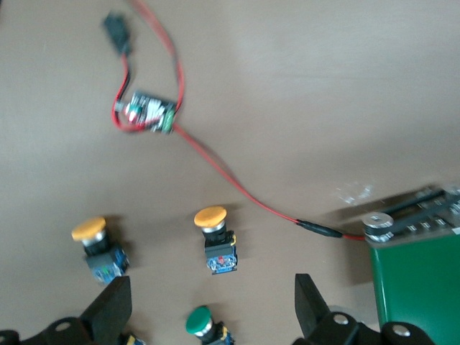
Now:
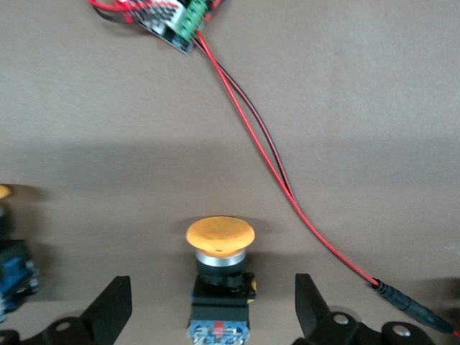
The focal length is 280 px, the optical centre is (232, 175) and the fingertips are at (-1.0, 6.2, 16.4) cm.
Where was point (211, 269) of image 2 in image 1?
[209, 233]
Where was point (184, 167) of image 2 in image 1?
[184, 188]
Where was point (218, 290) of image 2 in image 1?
[215, 242]
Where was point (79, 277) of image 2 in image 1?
[148, 252]
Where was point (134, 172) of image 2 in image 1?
[160, 195]
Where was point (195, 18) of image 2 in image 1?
[169, 119]
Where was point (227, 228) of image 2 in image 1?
[212, 213]
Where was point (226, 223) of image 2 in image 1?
[211, 210]
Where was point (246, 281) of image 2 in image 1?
[229, 235]
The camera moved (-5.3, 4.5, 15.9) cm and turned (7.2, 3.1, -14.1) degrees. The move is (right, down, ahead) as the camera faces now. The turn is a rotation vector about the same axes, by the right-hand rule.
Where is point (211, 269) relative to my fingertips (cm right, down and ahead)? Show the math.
Same point in image 1: (209, 233)
Lens distortion: small
Corrected for the turn = (209, 233) rotated by (-7.2, -3.1, 14.1) degrees = (174, 261)
Shift in x = 174 - 211 = -37 px
Pixels from centre = 174 - 232 = -58 px
Depth = (focal length × move right - pixels from centre × move ahead) / shift = (280 × (-5.3) - (-58) × 15.9) / (-37) = (-1484 - (-922.2)) / (-37) = -561.8 / (-37) = 15.2 cm
Right of the camera = (x - centre x) × depth / focal length = (211 - 232) × 15.2 / 280 = -1.1 cm
Down from the camera = (y - centre y) × depth / focal length = (269 - 175) × 15.2 / 280 = 5.1 cm
From the fingertips = (right, down, depth) - fingertips = (-1.1, 5.1, 15.2) - (-1.0, 6.2, 16.4) = (-0.1, -1.1, -1.2) cm
Between the fingers? maybe
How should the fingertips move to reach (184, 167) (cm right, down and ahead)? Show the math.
Same point in image 1: (184, 188)
Lens distortion: small
Corrected for the turn = (184, 188) rotated by (-7.2, -3.1, 14.1) degrees = (162, 209)
Shift in y = 209 - 167 = 42 px
Pixels from centre = 209 - 175 = 34 px
Depth = (focal length × move down - pixels from centre × move ahead) / shift = (280 × 4.5 - 34 × 15.9) / 42 = (1260 - 540.6) / 42 = 719.4 / 42 = 17.1 cm
Right of the camera = (x - centre x) × depth / focal length = (184 - 232) × 17.1 / 280 = -2.9 cm
Down from the camera = (y - centre y) × depth / focal length = (167 - 175) × 17.1 / 280 = -0.5 cm
From the fingertips = (right, down, depth) - fingertips = (-2.9, -0.5, 17.1) - (-1.0, 6.2, 16.4) = (-1.9, -6.7, 0.7) cm
Between the fingers? no
